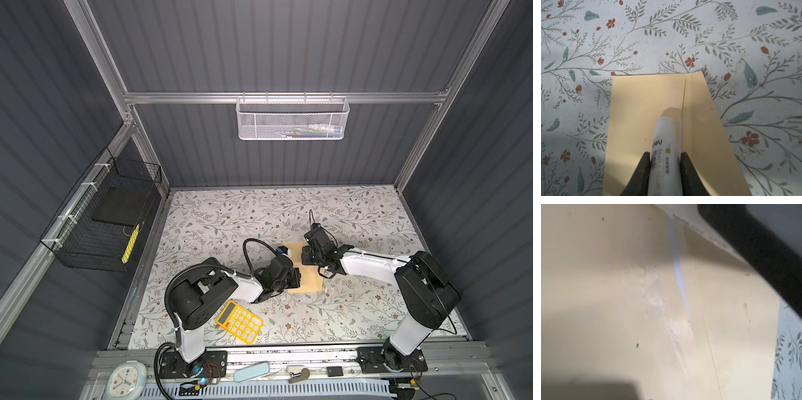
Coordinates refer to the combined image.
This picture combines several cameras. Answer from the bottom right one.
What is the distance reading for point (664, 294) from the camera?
0.374 ft

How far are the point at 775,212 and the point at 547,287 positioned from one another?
0.075 meters

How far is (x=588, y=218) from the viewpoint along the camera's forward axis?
87 mm

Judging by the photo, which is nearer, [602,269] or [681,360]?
[602,269]

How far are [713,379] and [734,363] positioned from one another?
0.022m

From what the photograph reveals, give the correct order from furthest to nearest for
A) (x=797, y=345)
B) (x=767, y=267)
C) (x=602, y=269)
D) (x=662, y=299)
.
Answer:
(x=797, y=345) > (x=662, y=299) > (x=602, y=269) > (x=767, y=267)

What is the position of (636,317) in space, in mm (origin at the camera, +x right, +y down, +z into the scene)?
(-16, 6, 103)

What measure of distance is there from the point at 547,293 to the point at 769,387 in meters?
0.168

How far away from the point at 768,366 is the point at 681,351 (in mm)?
94

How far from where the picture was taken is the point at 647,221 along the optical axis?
108 mm

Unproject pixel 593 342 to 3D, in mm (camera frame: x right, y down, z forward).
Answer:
(-31, 15, 89)

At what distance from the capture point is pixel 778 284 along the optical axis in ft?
0.215

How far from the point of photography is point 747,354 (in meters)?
0.164

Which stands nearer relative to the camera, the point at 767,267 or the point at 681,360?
the point at 767,267

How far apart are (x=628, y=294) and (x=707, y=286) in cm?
5.3

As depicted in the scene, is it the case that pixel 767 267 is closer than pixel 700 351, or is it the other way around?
pixel 767 267

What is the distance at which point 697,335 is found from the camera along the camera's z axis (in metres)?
0.129

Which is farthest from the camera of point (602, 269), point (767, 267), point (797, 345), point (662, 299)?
point (797, 345)

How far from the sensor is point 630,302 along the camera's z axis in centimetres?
10.1

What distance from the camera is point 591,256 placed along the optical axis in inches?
3.46

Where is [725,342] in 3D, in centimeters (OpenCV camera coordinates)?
(3.1, 2.2, 14.6)

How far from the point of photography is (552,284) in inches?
3.06
